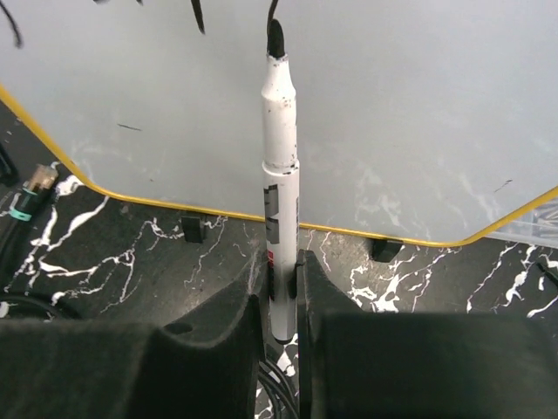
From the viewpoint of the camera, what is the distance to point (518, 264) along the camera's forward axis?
1.009 feet

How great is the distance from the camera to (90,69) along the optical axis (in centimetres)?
15.3

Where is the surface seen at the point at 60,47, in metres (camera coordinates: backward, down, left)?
(-0.144, -0.059, 0.080)

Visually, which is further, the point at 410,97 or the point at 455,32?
the point at 410,97

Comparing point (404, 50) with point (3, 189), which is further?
point (3, 189)

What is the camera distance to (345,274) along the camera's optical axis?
0.997 feet

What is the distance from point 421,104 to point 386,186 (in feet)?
0.23

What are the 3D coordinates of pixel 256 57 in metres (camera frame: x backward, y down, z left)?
(-0.134, -0.053, 0.008)

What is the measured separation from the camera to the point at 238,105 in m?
0.16

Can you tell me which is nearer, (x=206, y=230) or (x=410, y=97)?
(x=410, y=97)

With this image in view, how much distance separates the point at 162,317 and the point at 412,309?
201 millimetres

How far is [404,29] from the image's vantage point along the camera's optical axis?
11.5cm

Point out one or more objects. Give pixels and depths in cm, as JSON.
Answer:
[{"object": "white marker", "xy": [280, 166], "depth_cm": 9.9}]

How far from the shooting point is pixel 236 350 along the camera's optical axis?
0.05 m

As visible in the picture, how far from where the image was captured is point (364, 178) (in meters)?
0.20

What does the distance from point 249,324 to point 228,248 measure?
22.9 cm

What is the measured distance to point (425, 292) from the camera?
0.999 ft

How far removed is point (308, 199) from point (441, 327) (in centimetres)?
20.8
